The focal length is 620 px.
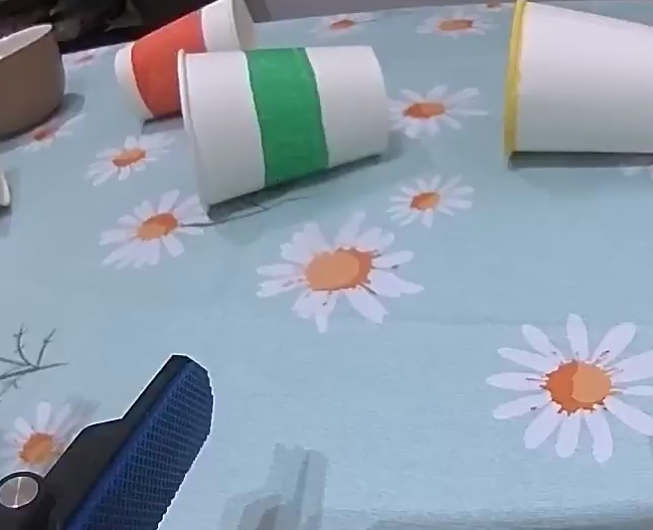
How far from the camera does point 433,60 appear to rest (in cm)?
38.9

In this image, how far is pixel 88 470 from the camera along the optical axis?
0.084 metres

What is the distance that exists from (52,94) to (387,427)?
16.83 inches

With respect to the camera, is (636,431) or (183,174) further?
(183,174)

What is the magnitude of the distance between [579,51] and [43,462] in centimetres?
25.3

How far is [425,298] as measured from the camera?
215 millimetres

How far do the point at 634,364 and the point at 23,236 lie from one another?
308mm

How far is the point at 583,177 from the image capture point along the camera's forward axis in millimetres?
250

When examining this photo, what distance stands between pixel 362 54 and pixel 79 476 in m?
0.234

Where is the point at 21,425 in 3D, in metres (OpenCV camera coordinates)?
(-0.116, 0.062, 0.207)

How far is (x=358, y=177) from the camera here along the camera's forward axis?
29.1 cm

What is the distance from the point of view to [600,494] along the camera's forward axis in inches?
5.50

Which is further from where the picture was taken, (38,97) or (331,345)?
(38,97)

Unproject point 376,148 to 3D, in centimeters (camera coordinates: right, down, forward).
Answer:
(2.3, -5.4, 28.5)

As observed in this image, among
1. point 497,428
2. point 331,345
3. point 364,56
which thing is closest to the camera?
point 497,428

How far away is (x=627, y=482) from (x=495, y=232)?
11.8 cm

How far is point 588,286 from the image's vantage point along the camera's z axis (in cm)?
19.8

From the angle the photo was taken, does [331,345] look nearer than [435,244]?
Yes

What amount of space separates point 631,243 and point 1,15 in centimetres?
119.0

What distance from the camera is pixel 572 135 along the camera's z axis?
0.238 meters

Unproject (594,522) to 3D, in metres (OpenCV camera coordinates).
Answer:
(0.063, 0.066, 0.134)

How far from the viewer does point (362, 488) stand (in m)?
0.161

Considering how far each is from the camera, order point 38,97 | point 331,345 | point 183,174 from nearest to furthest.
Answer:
point 331,345 < point 183,174 < point 38,97
